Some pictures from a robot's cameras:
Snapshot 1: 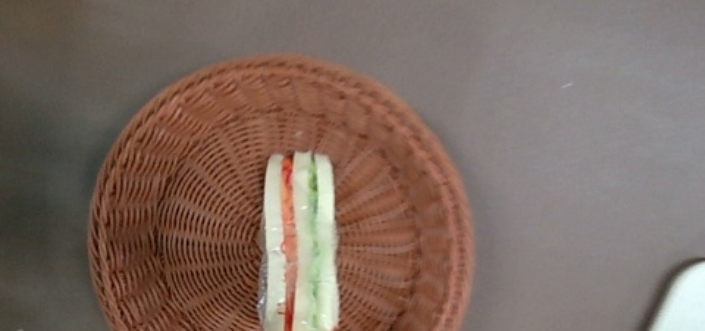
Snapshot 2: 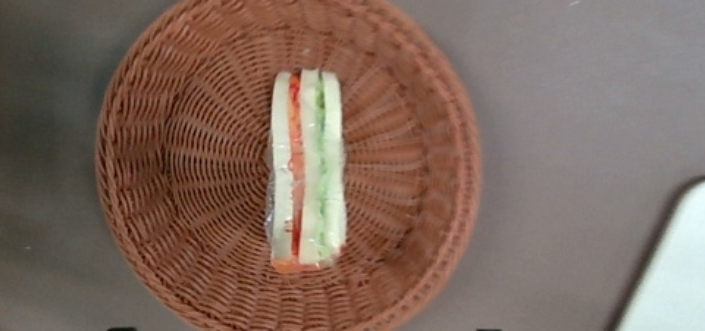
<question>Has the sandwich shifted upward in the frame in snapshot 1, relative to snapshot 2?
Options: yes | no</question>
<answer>no</answer>
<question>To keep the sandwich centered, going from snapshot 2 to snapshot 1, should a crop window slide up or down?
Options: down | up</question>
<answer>down</answer>
